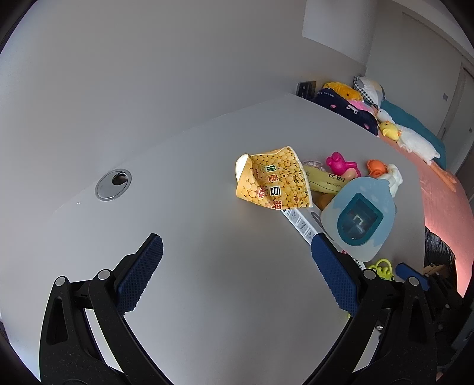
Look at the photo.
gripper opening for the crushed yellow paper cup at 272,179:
7.7 cm
